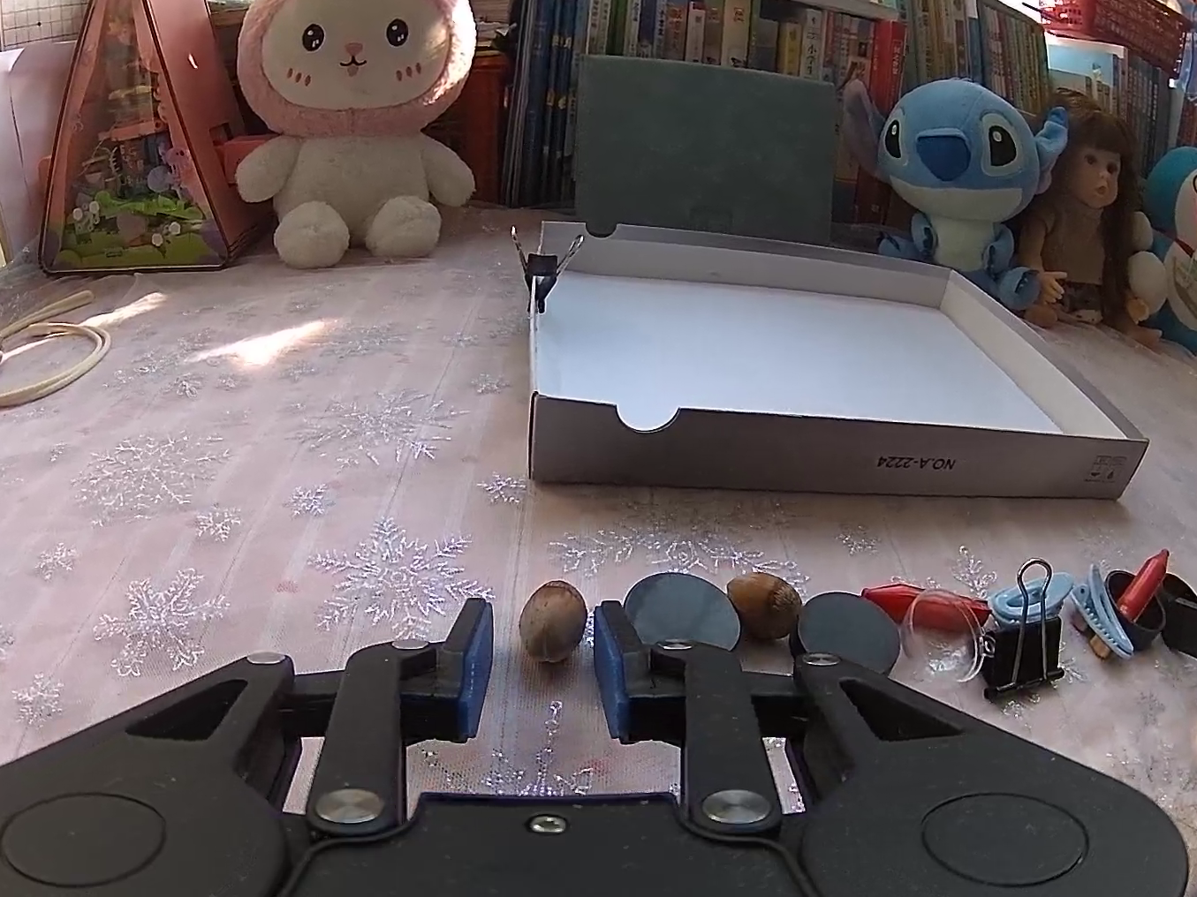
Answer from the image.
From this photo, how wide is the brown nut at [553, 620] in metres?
0.017 m
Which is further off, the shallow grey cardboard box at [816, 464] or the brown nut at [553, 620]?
the shallow grey cardboard box
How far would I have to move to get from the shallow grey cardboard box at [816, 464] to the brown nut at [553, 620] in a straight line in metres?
0.121 m
